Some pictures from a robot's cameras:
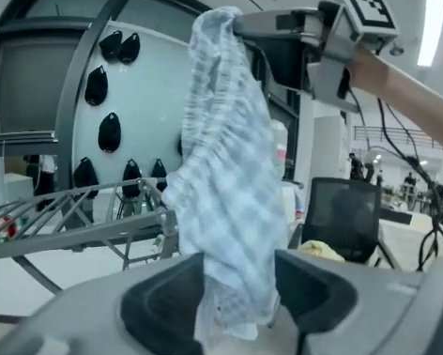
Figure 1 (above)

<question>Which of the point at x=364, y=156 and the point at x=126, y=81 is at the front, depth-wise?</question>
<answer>point at x=126, y=81</answer>
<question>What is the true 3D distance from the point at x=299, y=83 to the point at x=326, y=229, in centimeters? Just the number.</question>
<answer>93.3</answer>
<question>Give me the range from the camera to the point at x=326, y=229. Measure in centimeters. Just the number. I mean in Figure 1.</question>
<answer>73.9</answer>
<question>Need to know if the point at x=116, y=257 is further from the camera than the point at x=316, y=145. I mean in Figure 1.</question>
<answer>no</answer>
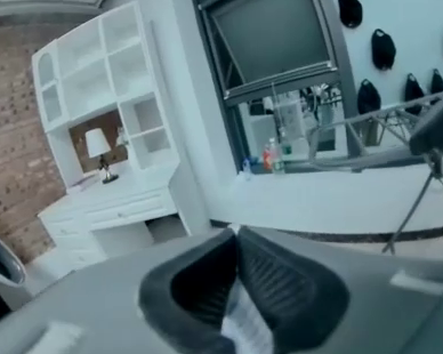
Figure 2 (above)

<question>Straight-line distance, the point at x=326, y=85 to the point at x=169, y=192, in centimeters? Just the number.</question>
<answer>117.2</answer>
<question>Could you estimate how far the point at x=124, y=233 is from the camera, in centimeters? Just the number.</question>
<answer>123.9</answer>
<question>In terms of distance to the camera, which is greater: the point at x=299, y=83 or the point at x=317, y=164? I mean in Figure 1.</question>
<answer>point at x=317, y=164</answer>
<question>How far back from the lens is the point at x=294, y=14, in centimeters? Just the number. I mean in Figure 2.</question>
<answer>80.0</answer>
